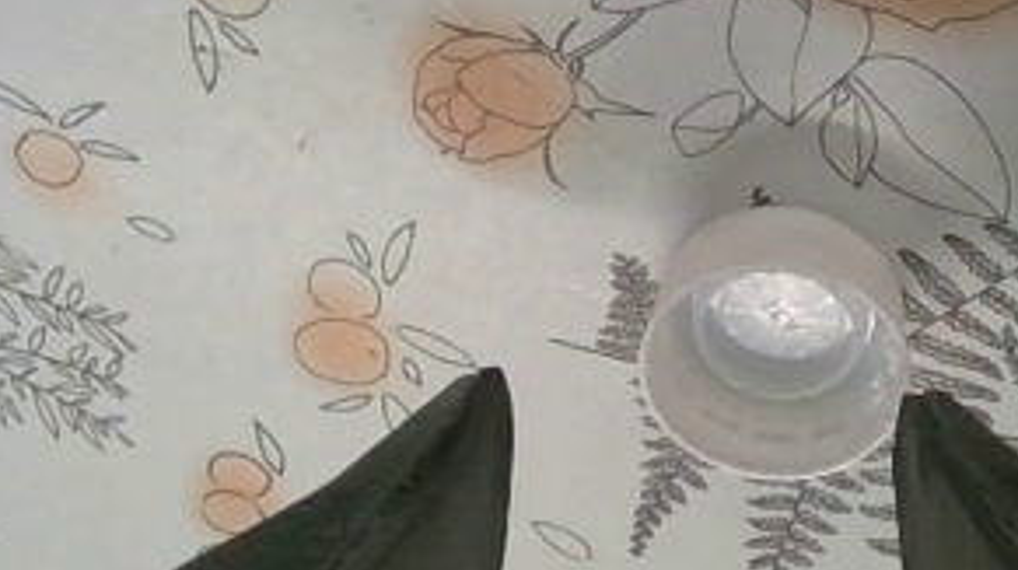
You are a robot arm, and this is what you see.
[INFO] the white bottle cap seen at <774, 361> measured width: 31 mm
